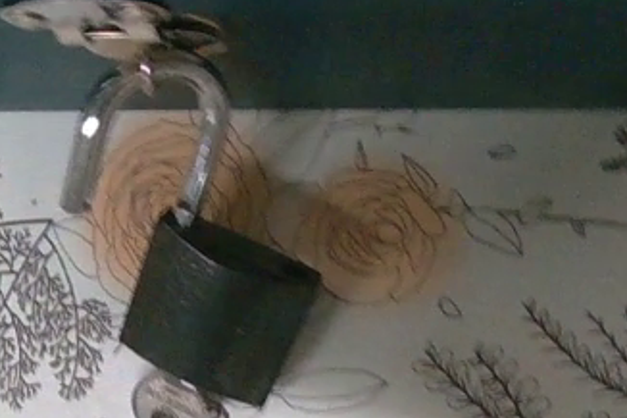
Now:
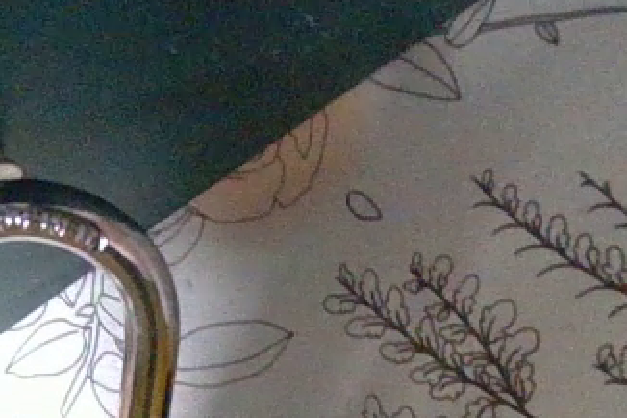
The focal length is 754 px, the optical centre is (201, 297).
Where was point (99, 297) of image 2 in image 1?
hidden
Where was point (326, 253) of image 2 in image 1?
[419, 333]
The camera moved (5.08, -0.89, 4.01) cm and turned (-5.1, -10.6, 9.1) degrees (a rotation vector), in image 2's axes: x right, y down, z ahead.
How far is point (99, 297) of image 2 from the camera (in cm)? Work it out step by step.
Match in image 1: hidden, so can't triangulate
Estimated depth ≈ 10.9 cm
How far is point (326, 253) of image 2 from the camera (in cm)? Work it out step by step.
Match in image 1: (419, 333)
Lens distortion: small
With the camera's turn undone = (419, 333) rotated by (5.1, 10.6, -9.1) degrees = (578, 217)
Disparity in x = 578 − 326 = 252 px
Pixels from centre = 578 − 201 = 377 px
Depth = (focal length × move right − pixels from centre × move ahead) / disparity = (754 × 5.08 − 377 × 4.01) / 252 = (3830.32 − 1511.77) / 252 = 2318.55 / 252 = 9.2 cm
